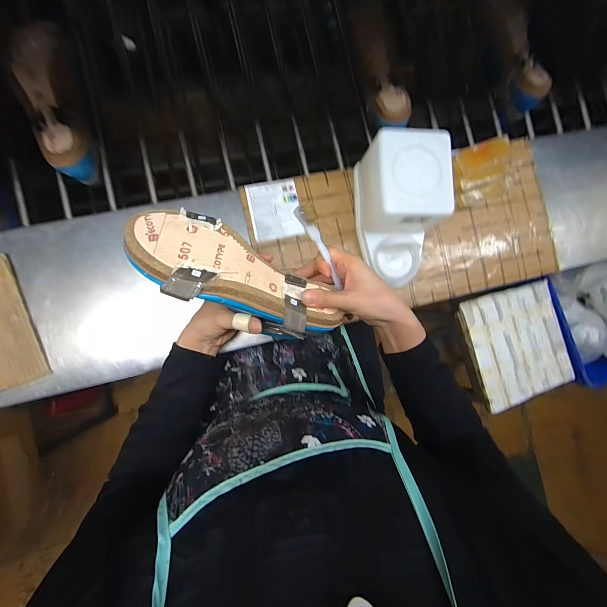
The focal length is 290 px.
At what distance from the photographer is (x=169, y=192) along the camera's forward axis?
28.60 inches

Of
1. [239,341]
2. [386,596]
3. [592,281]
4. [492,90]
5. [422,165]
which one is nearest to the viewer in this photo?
[386,596]

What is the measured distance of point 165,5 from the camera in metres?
0.74

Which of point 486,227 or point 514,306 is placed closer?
point 486,227

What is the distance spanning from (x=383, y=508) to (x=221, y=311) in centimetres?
24.2

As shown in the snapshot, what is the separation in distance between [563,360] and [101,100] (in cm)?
132.0

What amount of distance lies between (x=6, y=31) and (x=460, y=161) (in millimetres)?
738

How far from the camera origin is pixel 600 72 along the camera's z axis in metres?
0.57

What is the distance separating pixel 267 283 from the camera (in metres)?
0.30

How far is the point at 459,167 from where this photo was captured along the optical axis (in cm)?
44.9

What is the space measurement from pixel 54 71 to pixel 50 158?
0.403 feet

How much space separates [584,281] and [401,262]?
1.10 metres

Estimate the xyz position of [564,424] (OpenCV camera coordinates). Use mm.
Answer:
(1273, 589, 1419)

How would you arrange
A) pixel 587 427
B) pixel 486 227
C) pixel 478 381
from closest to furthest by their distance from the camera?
pixel 486 227, pixel 478 381, pixel 587 427

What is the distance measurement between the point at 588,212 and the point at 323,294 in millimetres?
555

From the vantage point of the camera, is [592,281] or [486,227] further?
[592,281]

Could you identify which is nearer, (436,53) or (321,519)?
(321,519)

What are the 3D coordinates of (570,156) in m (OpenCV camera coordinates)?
(0.472, -0.260, 0.515)

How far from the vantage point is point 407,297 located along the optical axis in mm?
465

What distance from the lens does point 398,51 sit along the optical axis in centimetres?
61.1

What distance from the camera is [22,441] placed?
682mm

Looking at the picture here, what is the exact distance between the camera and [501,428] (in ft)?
4.27

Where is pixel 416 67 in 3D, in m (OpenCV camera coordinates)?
(0.231, -0.484, 0.595)
